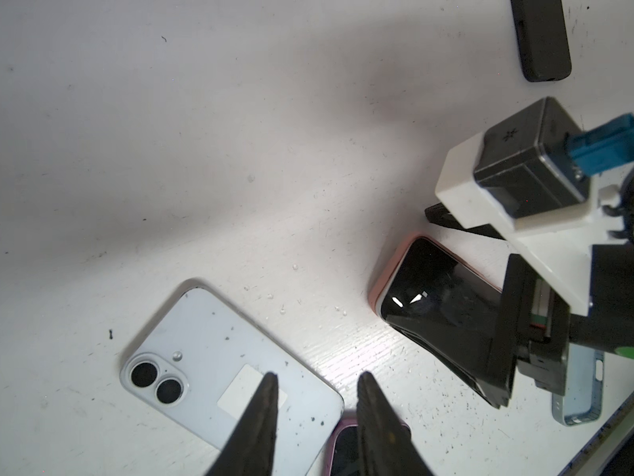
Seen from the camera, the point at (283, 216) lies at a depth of 20 centimeters.
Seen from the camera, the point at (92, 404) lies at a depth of 16 centimeters.
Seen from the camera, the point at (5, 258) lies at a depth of 15 centimeters.
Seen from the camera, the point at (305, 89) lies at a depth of 21 centimeters.
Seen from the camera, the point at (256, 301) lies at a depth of 20 centimeters.
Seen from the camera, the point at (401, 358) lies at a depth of 24 centimeters.
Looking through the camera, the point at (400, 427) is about 7 centimeters away.
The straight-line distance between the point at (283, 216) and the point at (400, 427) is 15 centimeters.
